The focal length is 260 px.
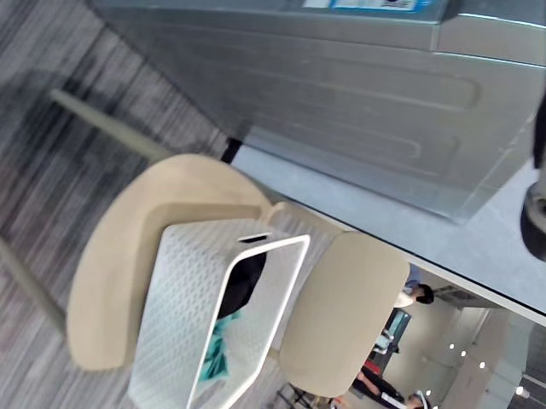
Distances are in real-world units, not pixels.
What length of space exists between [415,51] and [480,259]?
633mm

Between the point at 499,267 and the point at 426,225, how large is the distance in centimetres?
19.9

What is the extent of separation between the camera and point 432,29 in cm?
28.1

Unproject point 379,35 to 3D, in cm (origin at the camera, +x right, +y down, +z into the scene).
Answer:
(11.9, -21.2, 31.3)

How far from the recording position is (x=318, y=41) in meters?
0.36

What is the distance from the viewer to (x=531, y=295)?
62.4 centimetres

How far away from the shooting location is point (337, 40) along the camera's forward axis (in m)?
0.34

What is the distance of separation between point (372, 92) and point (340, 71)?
0.06 meters

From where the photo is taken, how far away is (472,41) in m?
0.27

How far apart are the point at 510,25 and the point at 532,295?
0.67 meters

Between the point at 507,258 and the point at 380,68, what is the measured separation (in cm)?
64.5

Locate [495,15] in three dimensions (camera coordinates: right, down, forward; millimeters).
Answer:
(211, -191, 250)

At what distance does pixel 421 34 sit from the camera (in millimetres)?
290

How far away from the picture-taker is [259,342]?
0.62 meters

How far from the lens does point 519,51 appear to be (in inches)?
10.09

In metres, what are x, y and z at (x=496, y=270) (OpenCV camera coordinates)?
(0.564, 0.158, 0.673)

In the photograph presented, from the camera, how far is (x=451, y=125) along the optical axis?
0.40 metres
